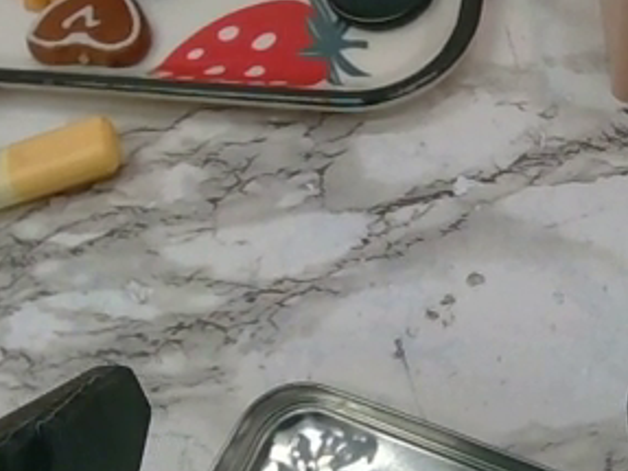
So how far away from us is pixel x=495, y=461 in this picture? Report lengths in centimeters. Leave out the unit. 25.5
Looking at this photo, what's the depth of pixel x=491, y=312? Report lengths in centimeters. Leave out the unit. 28.1
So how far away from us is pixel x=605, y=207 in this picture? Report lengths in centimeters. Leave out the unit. 28.9
